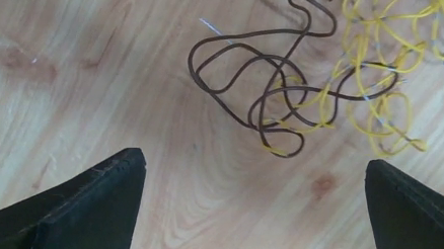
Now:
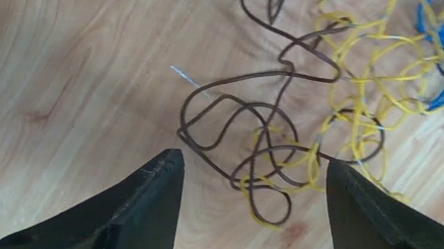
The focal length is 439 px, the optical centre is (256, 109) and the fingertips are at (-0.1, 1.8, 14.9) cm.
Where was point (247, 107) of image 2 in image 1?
[264, 57]
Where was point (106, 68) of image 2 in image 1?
[144, 21]
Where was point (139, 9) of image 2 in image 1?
out of view
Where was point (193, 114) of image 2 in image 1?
[202, 59]
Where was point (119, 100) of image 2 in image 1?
[155, 50]
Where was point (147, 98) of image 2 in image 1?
[180, 48]
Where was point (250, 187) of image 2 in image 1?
[264, 128]
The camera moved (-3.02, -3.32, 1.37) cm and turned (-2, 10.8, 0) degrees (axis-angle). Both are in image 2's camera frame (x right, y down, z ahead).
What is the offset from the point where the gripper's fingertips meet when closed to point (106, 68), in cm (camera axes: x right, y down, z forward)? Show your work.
Same point in image 1: (144, 21)
Lens distortion: small
Without the rotation = (144, 21) rotated by (2, -10.8, 0) degrees = (49, -2)
Shift in y = -2 - 68 = -70 px
Pixels from centre = -2 - 109 = -111 px
Depth = (focal length * move down - pixels from centre * move ahead) / shift = (439 * (-3.32) - (-111) * 1.37) / (-70) = (-1457.48 - (-152.07)) / (-70) = -1305.41 / (-70) = 18.6 cm
Right of the camera = (x - centre x) * depth / focal length = (106 - 256) * 18.6 / 439 = -6.4 cm
Down from the camera = (y - centre y) * depth / focal length = (68 - 109) * 18.6 / 439 = -1.7 cm
From the fingertips = (right, down, depth) - fingertips = (-6.4, -1.7, 18.6) - (-0.1, 1.8, 14.9) = (-6.3, -3.5, 3.7) cm
Would closing now pinch that exact spot? no
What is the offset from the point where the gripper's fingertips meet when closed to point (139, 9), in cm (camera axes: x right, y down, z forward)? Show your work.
Same point in image 1: out of view, so can't triangulate
Depth ≈ 17.9 cm
Right of the camera = (x - centre x) * depth / focal length = (139 - 256) * 17.9 / 439 = -4.8 cm
Down from the camera = (y - centre y) * depth / focal length = (9 - 109) * 17.9 / 439 = -4.1 cm
From the fingertips = (right, down, depth) - fingertips = (-4.8, -4.1, 17.9) - (-0.1, 1.8, 14.9) = (-4.7, -5.9, 3.0) cm
Would closing now pinch that exact spot? no
